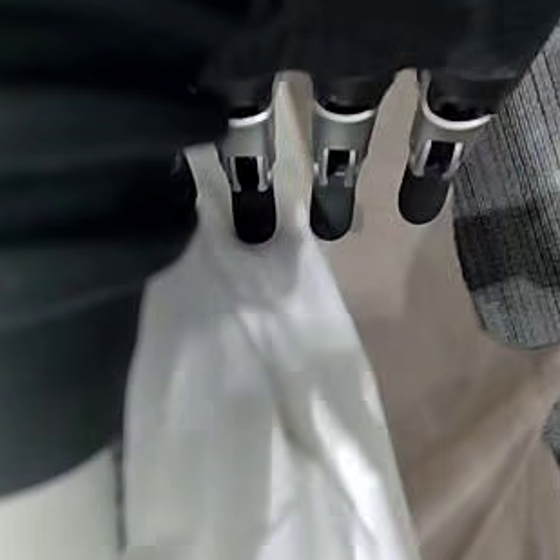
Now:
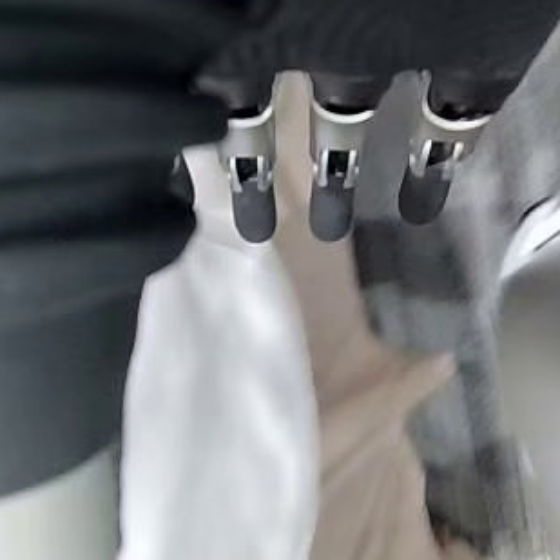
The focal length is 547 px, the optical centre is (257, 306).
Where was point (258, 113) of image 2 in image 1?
on the gripper
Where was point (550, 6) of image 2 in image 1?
on the gripper
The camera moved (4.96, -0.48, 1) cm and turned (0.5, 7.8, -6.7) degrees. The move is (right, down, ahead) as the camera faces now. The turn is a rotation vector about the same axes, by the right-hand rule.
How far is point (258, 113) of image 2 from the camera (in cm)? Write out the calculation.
Same point in image 1: it moves with the camera, so can't triangulate
Depth ≈ 12.6 cm
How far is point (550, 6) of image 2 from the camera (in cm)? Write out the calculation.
Same point in image 1: it moves with the camera, so can't triangulate
Depth ≈ 7.3 cm
